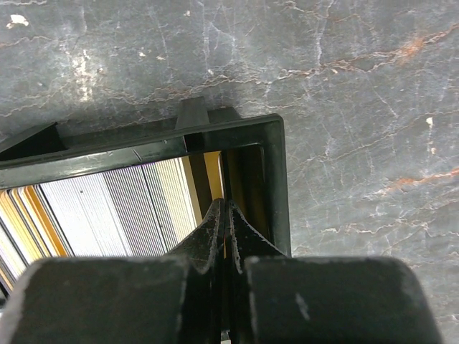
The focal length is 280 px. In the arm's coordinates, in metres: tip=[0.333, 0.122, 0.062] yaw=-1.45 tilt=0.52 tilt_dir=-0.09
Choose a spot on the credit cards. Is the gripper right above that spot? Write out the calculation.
Credit cards: at (129, 208)
Going straight down, the gripper lands at: (215, 170)
Error right in the picture ≈ -0.050 m
Error up in the picture ≈ 0.000 m
Picture right, in the arm's axes = (cos(yaw), sin(yaw)) = (cos(-1.45), sin(-1.45)) = (0.121, -0.993)
Picture up, in the arm's axes = (-sin(yaw), cos(yaw)) = (0.993, 0.121)
Move = error right * picture right + error up * picture up = -0.050 * (0.121, -0.993) + 0.000 * (0.993, 0.121) = (-0.006, 0.050) m
New position = tip + move = (0.333, 0.122) + (-0.006, 0.050) = (0.327, 0.172) m
Length of the move = sqrt((-0.006)^2 + 0.050^2) = 0.050 m
Lined up (within 0.02 m)? 0.050 >= 0.02, so no
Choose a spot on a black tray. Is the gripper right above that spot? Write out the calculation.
Black tray: at (277, 186)
Going straight down, the gripper lands at: (215, 170)
Error right in the picture ≈ 0.020 m
Error up in the picture ≈ 0.021 m (as if seen from straight overhead; perspective puts the point's pixel below the landing spot)
Picture right, in the arm's axes = (cos(yaw), sin(yaw)) = (cos(-1.45), sin(-1.45)) = (0.121, -0.993)
Picture up, in the arm's axes = (-sin(yaw), cos(yaw)) = (0.993, 0.121)
Move = error right * picture right + error up * picture up = 0.020 * (0.121, -0.993) + 0.021 * (0.993, 0.121) = (0.023, -0.017) m
New position = tip + move = (0.333, 0.122) + (0.023, -0.017) = (0.356, 0.105) m
Length of the move = sqrt(0.023^2 + (-0.017)^2) = 0.029 m
Lined up (within 0.02 m)? 0.029 >= 0.02, so no
